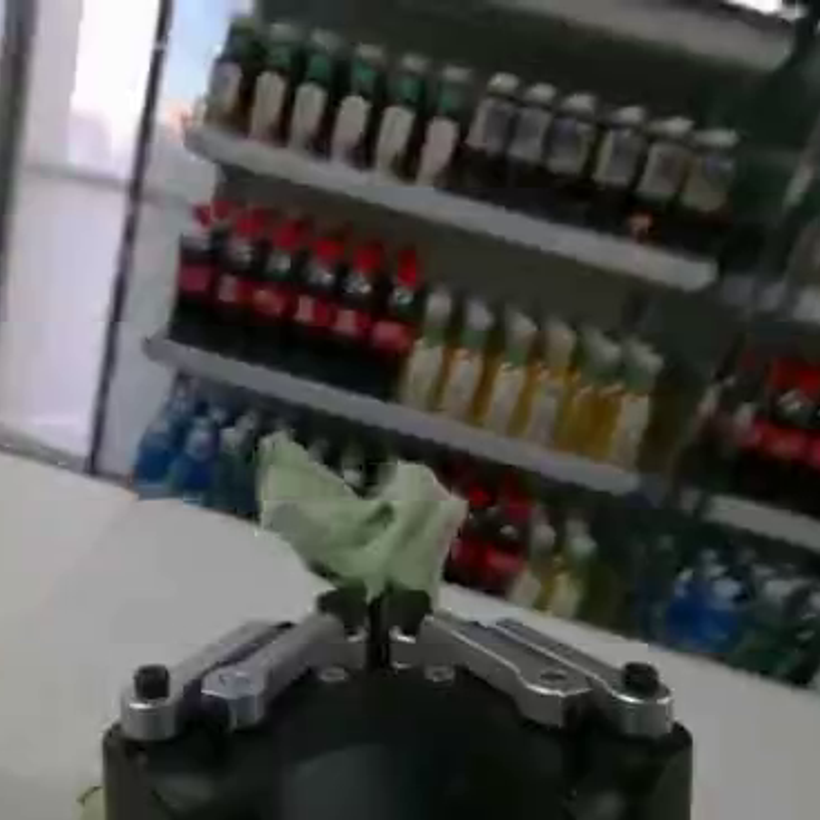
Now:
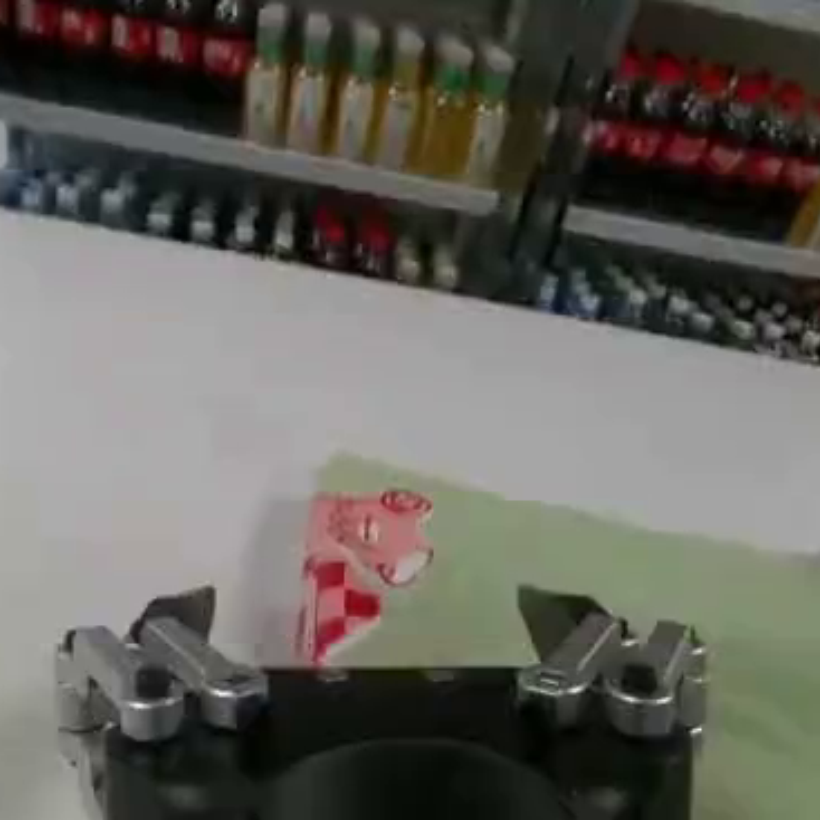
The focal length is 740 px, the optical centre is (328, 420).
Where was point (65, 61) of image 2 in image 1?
[251, 328]
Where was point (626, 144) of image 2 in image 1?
[772, 444]
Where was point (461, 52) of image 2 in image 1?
[608, 348]
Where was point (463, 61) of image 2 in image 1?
[610, 356]
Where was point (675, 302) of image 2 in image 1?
[817, 599]
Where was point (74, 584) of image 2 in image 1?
out of view
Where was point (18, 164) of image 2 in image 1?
[186, 398]
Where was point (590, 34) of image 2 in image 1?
[740, 352]
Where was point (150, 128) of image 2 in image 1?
[318, 390]
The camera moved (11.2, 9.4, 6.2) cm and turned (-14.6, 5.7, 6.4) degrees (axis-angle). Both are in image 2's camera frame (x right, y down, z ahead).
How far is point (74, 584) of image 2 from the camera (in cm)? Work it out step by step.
In image 1: out of view, so can't triangulate
Estimated depth: about 25.2 cm
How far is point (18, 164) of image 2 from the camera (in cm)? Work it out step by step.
In image 1: (186, 398)
Lens distortion: small
With the camera's turn undone = (186, 398) rotated by (14.6, -5.7, -6.4) degrees = (88, 222)
Parallax in x = 88 - 18 = 70 px
Pixels from centre = 88 - 328 = -240 px
Depth = (focal length * move right - pixels from centre * move ahead) / parallax = (740 * 11.2 - (-240) * 6.2) / 70 = (8288 - (-1488)) / 70 = 9776 / 70 = 139.7 cm
